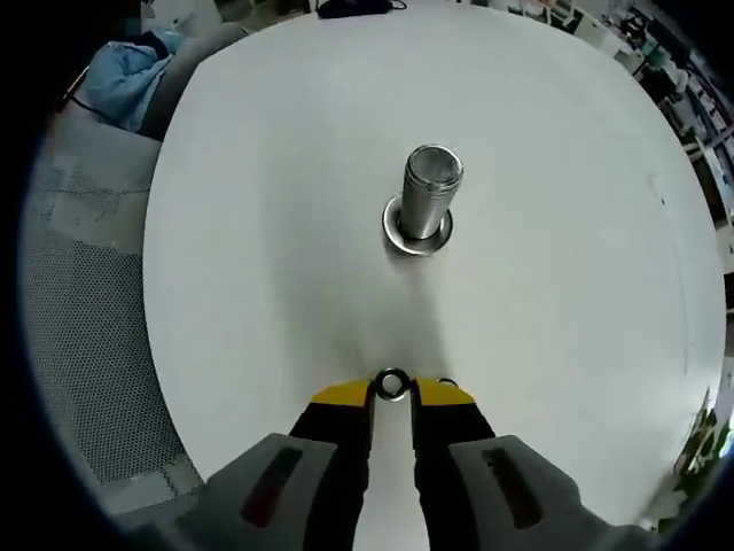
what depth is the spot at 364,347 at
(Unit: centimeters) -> 12 centimeters.
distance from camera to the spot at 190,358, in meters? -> 0.12 meters.
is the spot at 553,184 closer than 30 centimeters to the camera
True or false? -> True.
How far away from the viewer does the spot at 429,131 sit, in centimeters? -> 15 centimeters.
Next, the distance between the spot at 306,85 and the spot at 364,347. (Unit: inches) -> 9 inches.
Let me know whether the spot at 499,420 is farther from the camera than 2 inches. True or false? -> True.
